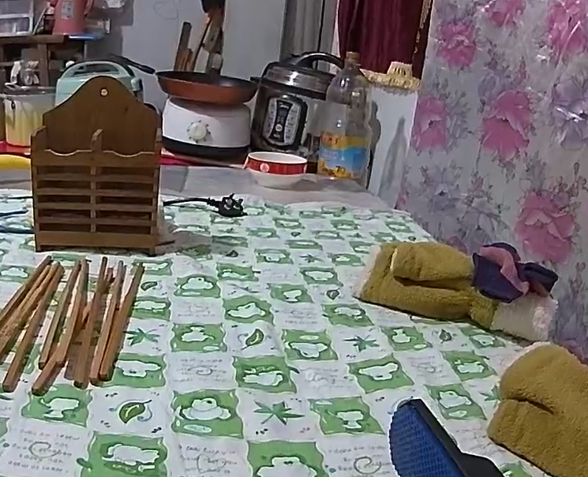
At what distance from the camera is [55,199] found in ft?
1.611

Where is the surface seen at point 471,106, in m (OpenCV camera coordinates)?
(0.307, -0.222, 0.765)

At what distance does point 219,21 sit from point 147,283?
7.586ft

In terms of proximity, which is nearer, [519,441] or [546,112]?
[519,441]

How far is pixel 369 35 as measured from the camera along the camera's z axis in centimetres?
121.5

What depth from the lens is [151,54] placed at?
2.497 m

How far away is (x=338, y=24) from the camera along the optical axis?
129.6 centimetres

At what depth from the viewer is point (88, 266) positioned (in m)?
0.476

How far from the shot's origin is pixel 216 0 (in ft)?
7.800

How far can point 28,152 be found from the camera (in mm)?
1058

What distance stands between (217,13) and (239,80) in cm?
143.9

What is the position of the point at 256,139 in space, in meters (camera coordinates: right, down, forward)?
(-0.089, -0.247, 1.190)

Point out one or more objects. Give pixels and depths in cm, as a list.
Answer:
- bowl (275, 169): 94.9 cm

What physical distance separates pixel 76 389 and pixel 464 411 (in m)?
0.277

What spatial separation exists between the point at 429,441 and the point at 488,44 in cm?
76.2

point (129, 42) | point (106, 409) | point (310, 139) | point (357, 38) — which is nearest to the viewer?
point (106, 409)

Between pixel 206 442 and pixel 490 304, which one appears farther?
pixel 490 304

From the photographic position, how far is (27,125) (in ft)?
3.531
